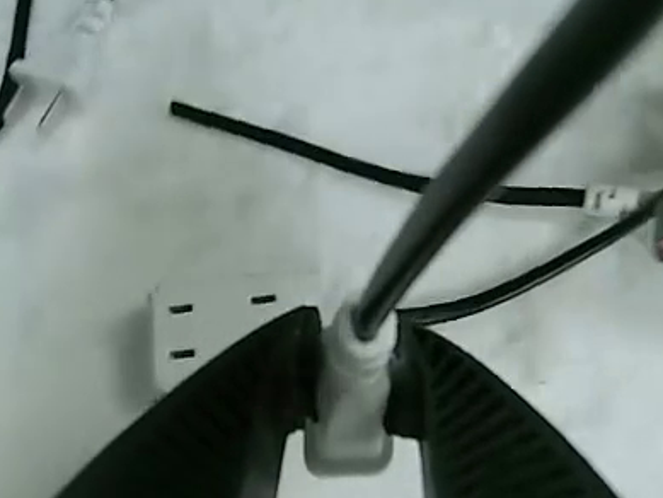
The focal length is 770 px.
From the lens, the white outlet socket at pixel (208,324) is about 9 in away.
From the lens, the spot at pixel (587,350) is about 8 in away.
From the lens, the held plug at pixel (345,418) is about 5 in away.
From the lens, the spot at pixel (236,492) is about 4 in away.
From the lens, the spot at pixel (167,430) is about 4 in away.
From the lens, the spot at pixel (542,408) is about 8 in away.
